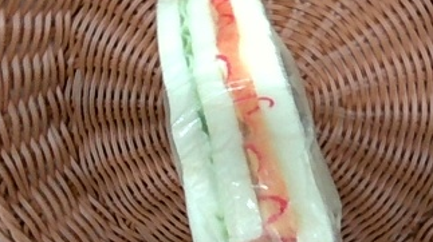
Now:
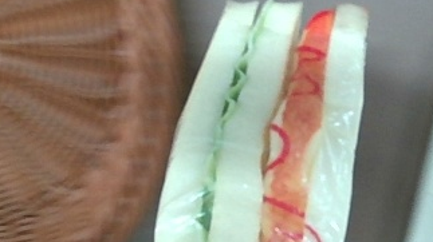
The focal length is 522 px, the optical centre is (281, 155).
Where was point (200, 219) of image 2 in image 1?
moved
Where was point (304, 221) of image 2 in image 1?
moved
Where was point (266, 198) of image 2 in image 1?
moved
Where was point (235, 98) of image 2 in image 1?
moved
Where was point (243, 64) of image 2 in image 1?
moved
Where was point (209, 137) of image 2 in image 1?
moved
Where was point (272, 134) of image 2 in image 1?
moved
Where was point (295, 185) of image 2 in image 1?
moved
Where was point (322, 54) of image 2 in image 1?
moved
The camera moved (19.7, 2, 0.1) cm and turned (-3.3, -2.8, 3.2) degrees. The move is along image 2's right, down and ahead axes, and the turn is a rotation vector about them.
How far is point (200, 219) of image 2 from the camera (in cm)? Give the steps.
In image 1: it moved, so can't triangulate
Estimated depth ≈ 12.2 cm
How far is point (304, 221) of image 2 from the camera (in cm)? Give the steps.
In image 1: it moved, so can't triangulate
Estimated depth ≈ 12.2 cm
